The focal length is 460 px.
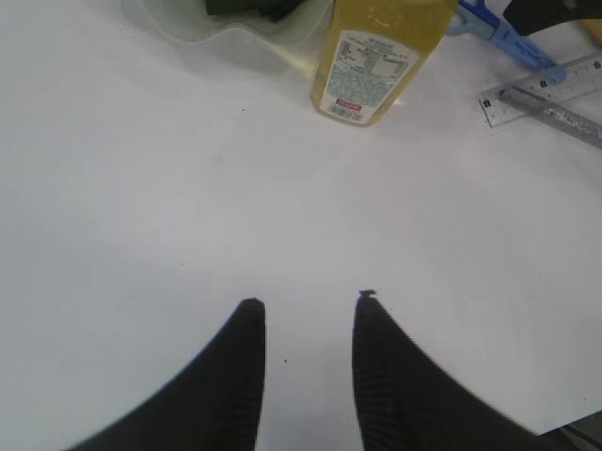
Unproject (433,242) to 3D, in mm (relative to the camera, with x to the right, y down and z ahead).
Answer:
(99, 24, 349)

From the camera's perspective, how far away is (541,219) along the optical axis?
1.183 feet

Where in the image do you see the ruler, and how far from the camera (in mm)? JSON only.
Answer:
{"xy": [541, 90], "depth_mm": 373}

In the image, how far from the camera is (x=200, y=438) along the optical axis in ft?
0.21

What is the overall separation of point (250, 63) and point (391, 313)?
21.5 centimetres

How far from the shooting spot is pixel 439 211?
35.3cm

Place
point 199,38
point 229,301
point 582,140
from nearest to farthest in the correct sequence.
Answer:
point 199,38 → point 229,301 → point 582,140

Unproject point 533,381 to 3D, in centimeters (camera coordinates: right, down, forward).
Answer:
(17.1, 12.6, 34.4)

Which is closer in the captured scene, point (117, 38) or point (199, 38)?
point (199, 38)

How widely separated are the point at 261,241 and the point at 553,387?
242mm

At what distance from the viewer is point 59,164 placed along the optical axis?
0.33 metres

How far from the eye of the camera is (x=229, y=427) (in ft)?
0.24

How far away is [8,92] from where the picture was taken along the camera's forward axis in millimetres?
332

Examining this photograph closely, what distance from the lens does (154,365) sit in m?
0.32

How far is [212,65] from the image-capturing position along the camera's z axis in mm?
349

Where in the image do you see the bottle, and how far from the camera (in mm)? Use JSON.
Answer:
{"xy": [375, 56], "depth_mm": 248}

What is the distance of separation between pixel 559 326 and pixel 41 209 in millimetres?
385

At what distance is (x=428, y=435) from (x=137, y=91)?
13.04 inches

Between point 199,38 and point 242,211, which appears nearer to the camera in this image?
point 199,38
